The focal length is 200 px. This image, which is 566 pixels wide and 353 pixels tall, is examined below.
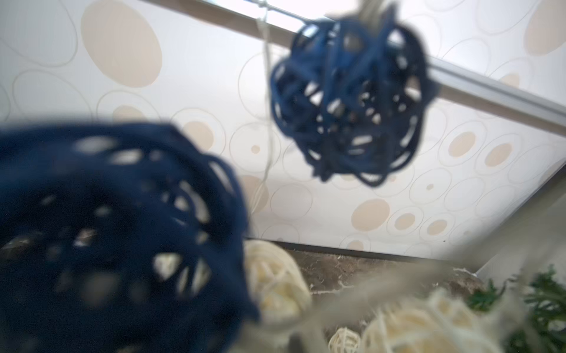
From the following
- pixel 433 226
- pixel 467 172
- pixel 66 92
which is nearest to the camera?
pixel 66 92

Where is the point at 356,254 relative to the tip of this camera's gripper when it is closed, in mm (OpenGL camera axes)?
(206, -150, -443)

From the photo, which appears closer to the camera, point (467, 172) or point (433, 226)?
point (467, 172)

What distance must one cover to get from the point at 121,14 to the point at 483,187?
825 mm

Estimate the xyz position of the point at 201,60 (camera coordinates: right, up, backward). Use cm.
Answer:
(-12.6, 17.3, -31.5)

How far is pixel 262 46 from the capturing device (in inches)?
12.36

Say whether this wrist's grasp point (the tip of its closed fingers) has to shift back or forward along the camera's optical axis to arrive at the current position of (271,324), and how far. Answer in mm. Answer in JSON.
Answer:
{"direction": "back", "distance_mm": 29}

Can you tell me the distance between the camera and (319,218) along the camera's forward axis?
0.518 m

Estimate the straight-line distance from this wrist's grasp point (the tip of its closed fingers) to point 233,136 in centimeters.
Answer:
32.8

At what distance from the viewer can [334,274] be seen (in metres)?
0.462

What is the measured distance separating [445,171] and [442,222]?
0.580ft

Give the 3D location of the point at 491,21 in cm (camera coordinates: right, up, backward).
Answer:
(34.8, 24.0, -32.6)

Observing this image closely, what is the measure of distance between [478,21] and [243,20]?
1.255 feet

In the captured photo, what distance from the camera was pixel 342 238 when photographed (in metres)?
0.562

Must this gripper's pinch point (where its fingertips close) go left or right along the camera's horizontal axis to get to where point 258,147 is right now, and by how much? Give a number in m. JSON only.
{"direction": "left", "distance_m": 0.046}

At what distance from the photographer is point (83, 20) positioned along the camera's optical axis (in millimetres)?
275

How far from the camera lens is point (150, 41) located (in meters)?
0.295

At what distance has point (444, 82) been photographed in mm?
337

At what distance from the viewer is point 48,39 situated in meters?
0.281

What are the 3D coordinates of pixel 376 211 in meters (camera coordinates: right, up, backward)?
(0.255, -0.086, -0.525)

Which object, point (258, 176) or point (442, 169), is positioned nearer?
point (258, 176)

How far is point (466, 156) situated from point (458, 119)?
104mm

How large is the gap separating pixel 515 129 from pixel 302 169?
1.573 ft

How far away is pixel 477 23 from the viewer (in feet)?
1.066

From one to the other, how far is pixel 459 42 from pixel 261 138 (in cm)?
37.8

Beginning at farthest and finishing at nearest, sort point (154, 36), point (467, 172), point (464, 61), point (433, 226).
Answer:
point (433, 226)
point (467, 172)
point (464, 61)
point (154, 36)

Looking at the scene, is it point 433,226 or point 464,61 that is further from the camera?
point 433,226
